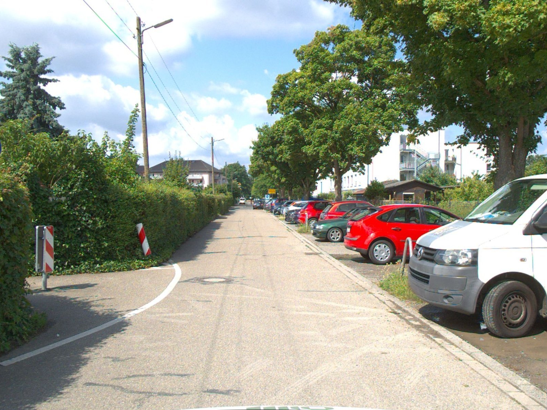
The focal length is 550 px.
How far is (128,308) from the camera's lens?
784cm

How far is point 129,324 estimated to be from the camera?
6850 mm

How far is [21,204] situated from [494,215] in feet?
18.9

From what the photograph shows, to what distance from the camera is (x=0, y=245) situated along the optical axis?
17.6 feet

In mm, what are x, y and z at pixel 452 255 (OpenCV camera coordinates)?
(2173, 578, 6757)

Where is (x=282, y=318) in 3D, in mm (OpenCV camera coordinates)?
(121, 1440, 7335)

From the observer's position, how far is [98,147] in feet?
45.1

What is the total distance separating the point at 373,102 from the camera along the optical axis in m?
24.8

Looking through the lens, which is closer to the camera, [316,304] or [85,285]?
[316,304]

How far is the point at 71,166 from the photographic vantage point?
11.5 m

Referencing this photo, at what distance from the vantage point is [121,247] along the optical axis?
489 inches

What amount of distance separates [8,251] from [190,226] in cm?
1778

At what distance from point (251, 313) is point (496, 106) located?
509 centimetres

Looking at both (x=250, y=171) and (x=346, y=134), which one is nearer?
(x=346, y=134)

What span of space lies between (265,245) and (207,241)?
267 centimetres

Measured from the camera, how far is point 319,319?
7275 mm

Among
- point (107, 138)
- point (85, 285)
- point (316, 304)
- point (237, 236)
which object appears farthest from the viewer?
point (237, 236)

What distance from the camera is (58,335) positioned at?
6.14 meters

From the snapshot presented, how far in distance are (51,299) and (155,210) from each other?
5.79 m

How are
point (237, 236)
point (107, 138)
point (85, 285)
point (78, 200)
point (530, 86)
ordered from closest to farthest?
point (530, 86)
point (85, 285)
point (78, 200)
point (107, 138)
point (237, 236)

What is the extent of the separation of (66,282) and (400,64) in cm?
720

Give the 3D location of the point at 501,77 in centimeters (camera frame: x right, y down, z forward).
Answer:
(324, -173, 793)

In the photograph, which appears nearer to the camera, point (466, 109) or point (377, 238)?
point (466, 109)
